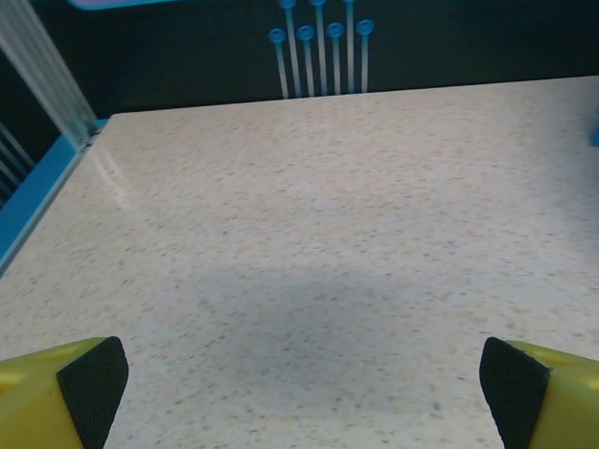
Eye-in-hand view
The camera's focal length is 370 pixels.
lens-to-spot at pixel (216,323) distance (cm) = 30.5
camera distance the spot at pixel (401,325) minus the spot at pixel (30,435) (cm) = 22.2
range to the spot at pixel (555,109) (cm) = 44.1
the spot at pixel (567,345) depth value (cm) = 26.1
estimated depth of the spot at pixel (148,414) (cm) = 26.3
